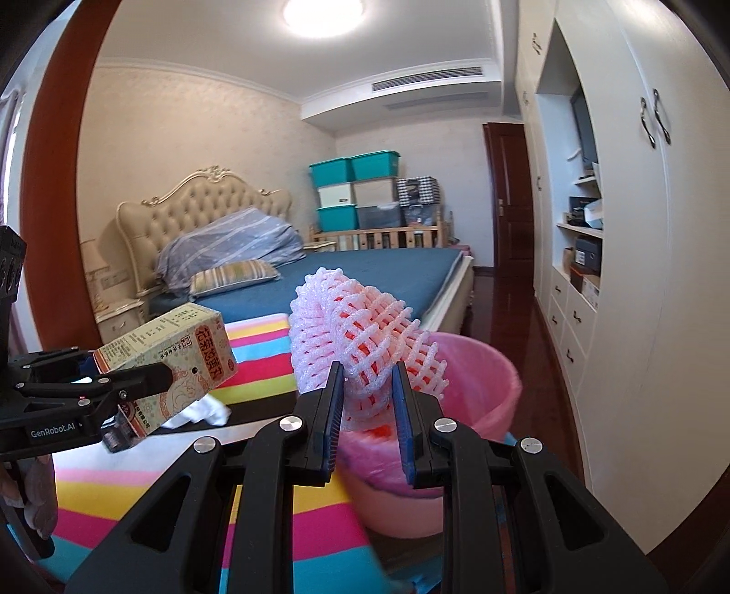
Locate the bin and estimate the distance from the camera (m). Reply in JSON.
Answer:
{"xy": [475, 393], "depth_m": 0.345}

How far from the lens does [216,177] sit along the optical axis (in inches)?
87.07

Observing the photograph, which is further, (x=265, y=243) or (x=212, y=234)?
(x=265, y=243)

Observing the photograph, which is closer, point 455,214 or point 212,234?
point 212,234

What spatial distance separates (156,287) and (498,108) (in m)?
4.469

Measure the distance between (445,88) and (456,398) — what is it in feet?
11.788

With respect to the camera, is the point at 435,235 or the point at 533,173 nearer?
the point at 533,173

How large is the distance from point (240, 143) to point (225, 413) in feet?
10.190

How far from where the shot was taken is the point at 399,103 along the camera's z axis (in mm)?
3103

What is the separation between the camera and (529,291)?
283.8 centimetres

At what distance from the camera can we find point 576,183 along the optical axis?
1.379 metres

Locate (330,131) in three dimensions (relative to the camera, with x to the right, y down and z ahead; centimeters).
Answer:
(-61.7, -280.4, 398.1)

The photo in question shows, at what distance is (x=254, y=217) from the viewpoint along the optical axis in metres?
2.156

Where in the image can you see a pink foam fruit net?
(365, 329)

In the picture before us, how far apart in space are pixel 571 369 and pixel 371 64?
11.639ft

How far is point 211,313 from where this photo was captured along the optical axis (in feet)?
0.592

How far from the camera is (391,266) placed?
1.652m

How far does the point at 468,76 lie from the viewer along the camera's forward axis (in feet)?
7.553

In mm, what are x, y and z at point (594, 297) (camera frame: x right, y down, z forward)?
(909, -22, 861)
